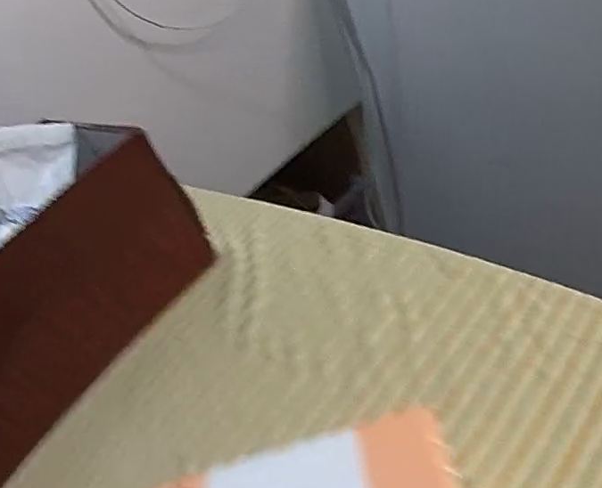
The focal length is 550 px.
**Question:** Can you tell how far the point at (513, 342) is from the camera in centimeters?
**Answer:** It's roughly 22.2 cm from the lens.

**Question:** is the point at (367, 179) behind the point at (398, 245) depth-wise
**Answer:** yes

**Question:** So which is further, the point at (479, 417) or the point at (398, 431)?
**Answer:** The more distant is the point at (479, 417).

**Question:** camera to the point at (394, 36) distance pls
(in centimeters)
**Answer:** It's roughly 61.8 cm from the lens.

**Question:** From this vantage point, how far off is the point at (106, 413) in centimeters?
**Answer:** Looks like 27.5 cm.

